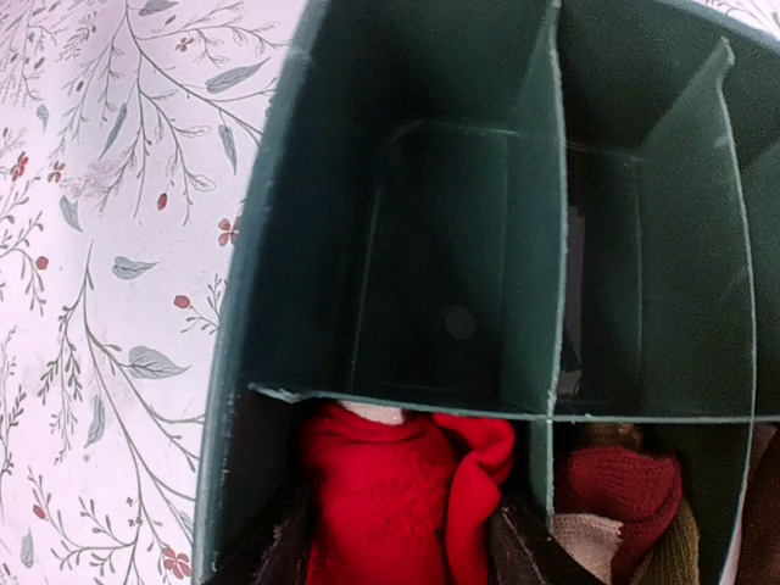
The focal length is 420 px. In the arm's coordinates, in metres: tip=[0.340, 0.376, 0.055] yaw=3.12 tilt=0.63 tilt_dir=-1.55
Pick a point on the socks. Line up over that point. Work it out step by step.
Socks: pixel (390, 488)
Going straight down, the gripper lands at: (397, 502)
Error right in the image ≈ -0.001 m
Error up in the image ≈ 0.008 m
Image right, in the arm's axes = (cos(yaw), sin(yaw)) = (cos(3.12), sin(3.12)) = (-1.000, 0.022)
Image up, in the arm's axes = (-sin(yaw), cos(yaw)) = (-0.022, -1.000)
Move = error right × image right + error up × image up = -0.001 × (-1.000, 0.022) + 0.008 × (-0.022, -1.000) = (0.001, -0.008) m
Goal = tip + move = (0.340, 0.376) + (0.001, -0.008) = (0.341, 0.368) m
Length of the move = √(0.001² + (-0.008)²) = 0.008 m
Lined up before moving (within 0.02 m)? 0.008 < 0.02, so yes
